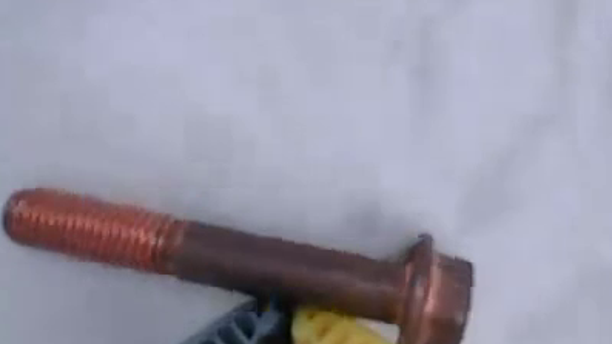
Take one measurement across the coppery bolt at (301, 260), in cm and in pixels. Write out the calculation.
Actual size ~ 7.5 cm
Endpoints: (34, 188), (470, 307)
Apparent size = sqrt((470 - 34)**2 + (307 - 188)**2) = 452 px
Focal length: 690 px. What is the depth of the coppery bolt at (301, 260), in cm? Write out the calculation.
Distance from the camera = focal length * actual size / apparent size = 690 * 7.5 / 452 = 11.4 cm
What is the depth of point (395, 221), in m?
0.115
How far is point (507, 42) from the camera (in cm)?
10.5
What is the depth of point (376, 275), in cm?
11.1
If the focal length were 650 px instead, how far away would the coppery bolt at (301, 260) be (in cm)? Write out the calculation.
Distance from the camera = focal length * actual size / apparent size = 650 * 7.5 / 452 = 10.8 cm
